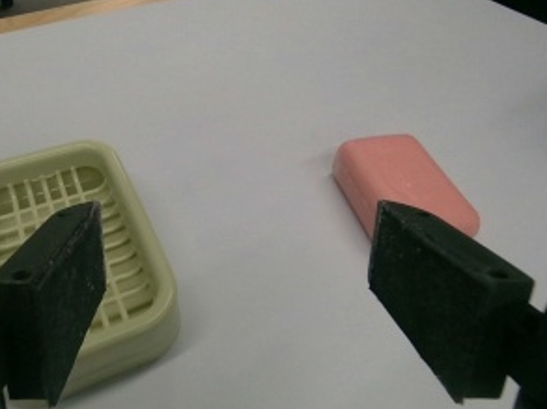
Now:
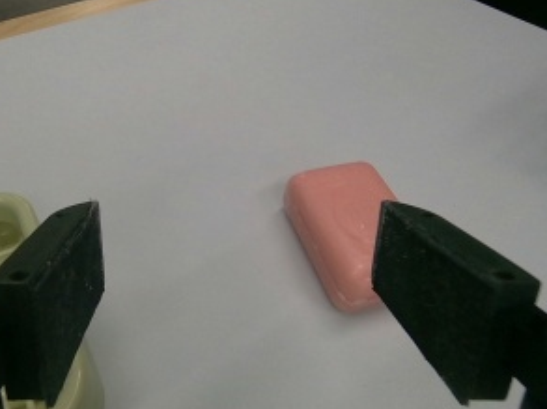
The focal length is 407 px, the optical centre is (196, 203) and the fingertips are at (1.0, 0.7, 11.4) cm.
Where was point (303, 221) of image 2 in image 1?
[353, 181]
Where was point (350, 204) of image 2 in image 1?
[396, 168]
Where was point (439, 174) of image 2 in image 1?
[474, 152]
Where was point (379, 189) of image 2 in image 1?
[423, 158]
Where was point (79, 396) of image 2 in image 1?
[167, 308]
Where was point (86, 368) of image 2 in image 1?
[173, 284]
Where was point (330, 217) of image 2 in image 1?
[379, 177]
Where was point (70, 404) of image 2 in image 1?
[160, 311]
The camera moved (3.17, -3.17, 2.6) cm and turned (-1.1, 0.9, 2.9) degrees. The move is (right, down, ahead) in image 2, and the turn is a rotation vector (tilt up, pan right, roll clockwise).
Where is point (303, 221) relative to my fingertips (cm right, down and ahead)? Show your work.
In image 1: (353, 181)
Lens distortion: small
Without the rotation = (353, 181) rotated by (1.1, -0.9, -2.9) degrees = (344, 166)
Parallax in y = 166 - 221 = -55 px
Pixels from centre = 166 - 203 = -37 px
Depth = (focal length · move down - pixels from centre · move ahead) / parallax = (407 · (-3.17) - (-37) · 2.6) / (-55) = (-1290.19 - (-96.2)) / (-55) = -1193.99 / (-55) = 21.7 cm
Right of the camera = (x - centre x) · depth / focal length = (303 - 196) · 21.7 / 407 = 5.7 cm
Down from the camera = (y - centre y) · depth / focal length = (221 - 203) · 21.7 / 407 = 1.0 cm
From the fingertips = (right, down, depth) - fingertips = (5.7, 1.0, 21.7) - (1.0, 0.7, 11.4) = (4.7, 0.3, 10.3) cm
If I closed now, would that point be between the fingertips? no
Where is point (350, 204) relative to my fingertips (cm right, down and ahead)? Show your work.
In image 1: (396, 168)
Lens distortion: small
Without the rotation = (396, 168) rotated by (1.1, -0.9, -2.9) degrees = (386, 151)
Parallax in y = 151 - 204 = -53 px
Pixels from centre = 151 - 203 = -52 px
Depth = (focal length · move down - pixels from centre · move ahead) / parallax = (407 · (-3.17) - (-52) · 2.6) / (-53) = (-1290.19 - (-135.2)) / (-53) = -1154.99 / (-53) = 21.8 cm
Right of the camera = (x - centre x) · depth / focal length = (350 - 196) · 21.8 / 407 = 8.2 cm
Down from the camera = (y - centre y) · depth / focal length = (204 - 203) · 21.8 / 407 = 0.1 cm
From the fingertips = (right, down, depth) - fingertips = (8.2, 0.1, 21.8) - (1.0, 0.7, 11.4) = (7.2, -0.6, 10.4) cm
If I closed now, would that point be between the fingertips? no
